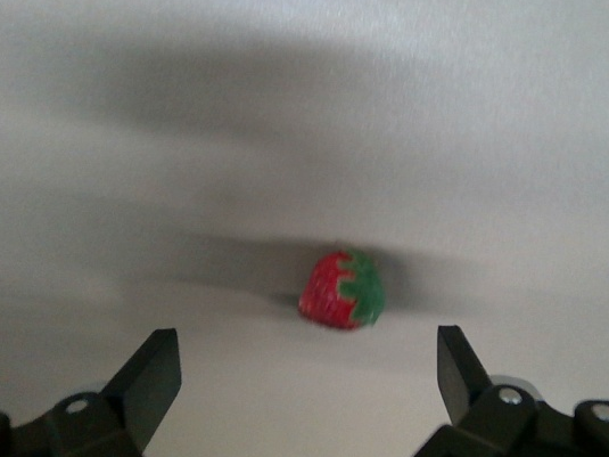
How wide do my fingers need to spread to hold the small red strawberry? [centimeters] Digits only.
3.0
